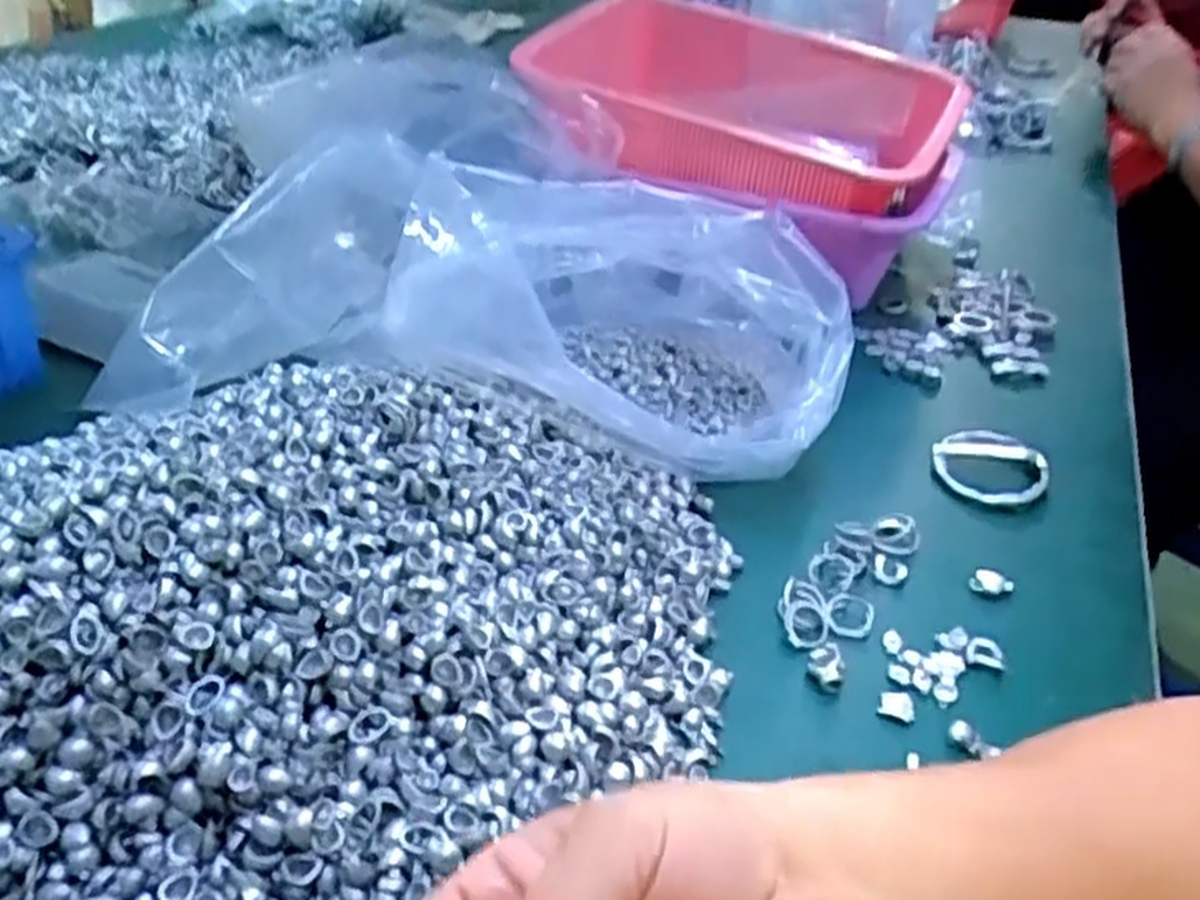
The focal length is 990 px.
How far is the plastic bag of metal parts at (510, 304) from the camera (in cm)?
53.1
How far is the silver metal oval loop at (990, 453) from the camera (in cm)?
52.9
